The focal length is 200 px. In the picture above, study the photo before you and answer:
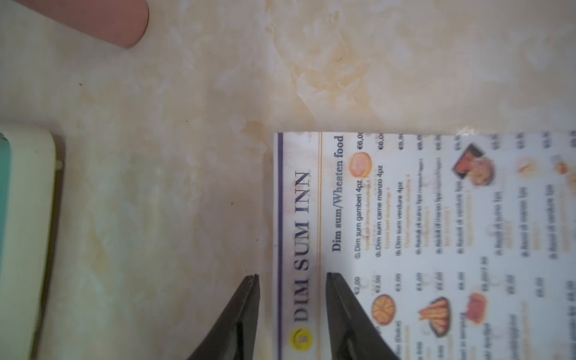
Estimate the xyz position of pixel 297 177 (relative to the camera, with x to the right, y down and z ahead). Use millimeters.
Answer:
(4, 3, 114)

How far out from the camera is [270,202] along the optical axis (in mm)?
143

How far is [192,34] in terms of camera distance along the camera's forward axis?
17.1 cm

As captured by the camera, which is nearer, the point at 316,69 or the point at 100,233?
the point at 316,69

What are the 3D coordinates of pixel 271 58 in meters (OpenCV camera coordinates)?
(-0.013, -0.079, 0.149)

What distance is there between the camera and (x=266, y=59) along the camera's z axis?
15.0cm

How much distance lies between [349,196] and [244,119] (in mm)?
93

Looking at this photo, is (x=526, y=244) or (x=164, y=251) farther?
(x=164, y=251)

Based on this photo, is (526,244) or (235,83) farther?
(235,83)

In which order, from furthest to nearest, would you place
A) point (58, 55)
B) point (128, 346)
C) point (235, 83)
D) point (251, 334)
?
point (58, 55)
point (128, 346)
point (235, 83)
point (251, 334)

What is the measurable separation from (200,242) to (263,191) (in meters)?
0.067

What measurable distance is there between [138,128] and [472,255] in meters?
0.261

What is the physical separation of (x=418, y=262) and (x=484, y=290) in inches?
1.33

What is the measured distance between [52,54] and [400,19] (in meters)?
0.350

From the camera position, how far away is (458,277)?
108 mm

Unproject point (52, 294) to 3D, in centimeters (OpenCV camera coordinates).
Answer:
(-24.4, 11.7, 20.6)

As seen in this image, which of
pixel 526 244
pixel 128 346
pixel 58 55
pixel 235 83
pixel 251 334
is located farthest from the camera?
pixel 58 55

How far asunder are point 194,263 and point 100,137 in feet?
0.498

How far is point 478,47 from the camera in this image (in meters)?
0.114

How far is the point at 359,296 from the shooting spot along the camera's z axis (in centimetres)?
11.0

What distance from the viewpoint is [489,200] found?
10.6cm

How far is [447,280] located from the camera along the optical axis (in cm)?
10.9

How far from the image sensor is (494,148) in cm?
10.7
